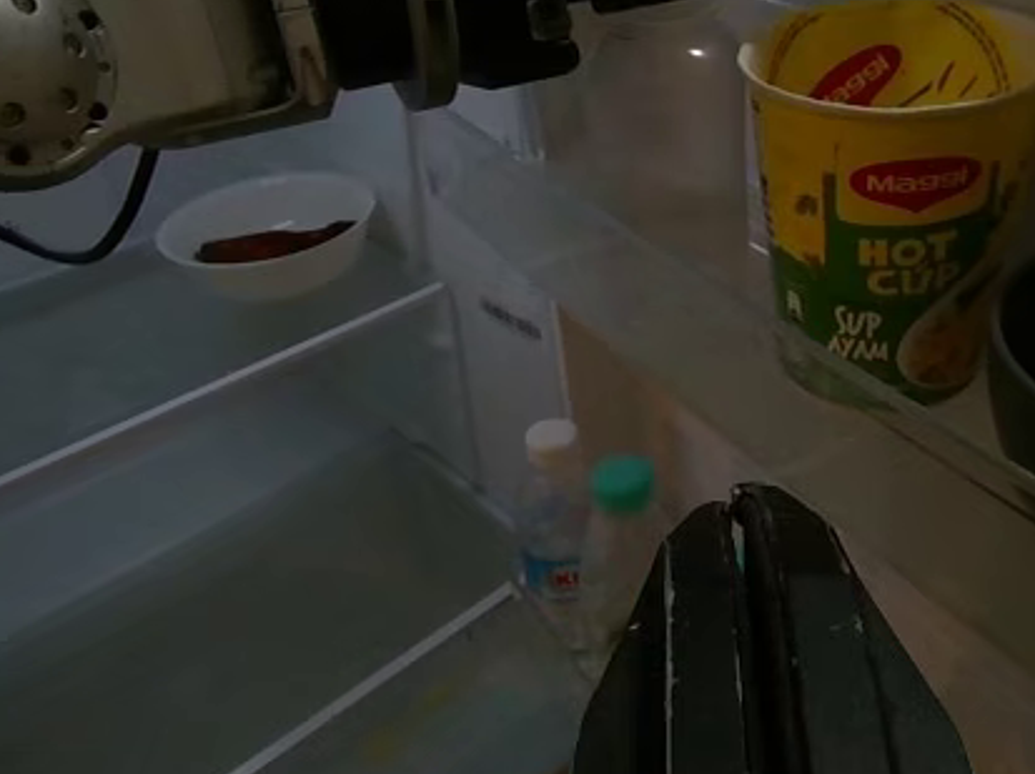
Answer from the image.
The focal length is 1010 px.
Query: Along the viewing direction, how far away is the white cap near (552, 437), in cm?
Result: 50.6 cm or so.
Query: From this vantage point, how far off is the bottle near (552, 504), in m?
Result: Around 0.505 m.
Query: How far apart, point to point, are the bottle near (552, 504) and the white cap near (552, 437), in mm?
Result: Looks like 34 mm.
